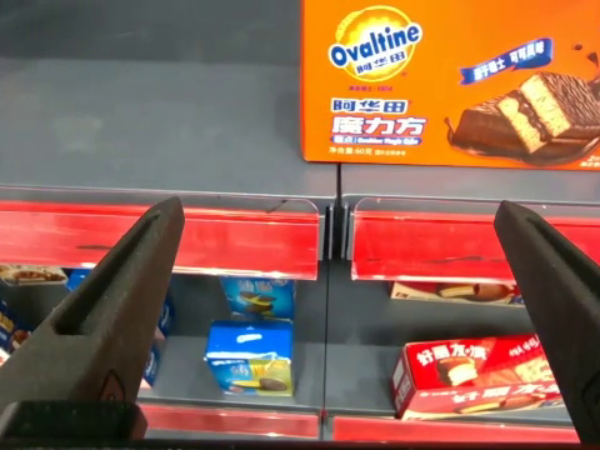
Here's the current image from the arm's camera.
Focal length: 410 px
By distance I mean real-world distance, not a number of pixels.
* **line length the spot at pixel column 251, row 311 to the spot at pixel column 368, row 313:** 173mm.
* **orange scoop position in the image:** Can't see any orange scoop.
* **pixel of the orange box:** column 478, row 81
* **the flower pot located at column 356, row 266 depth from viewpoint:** Not found.
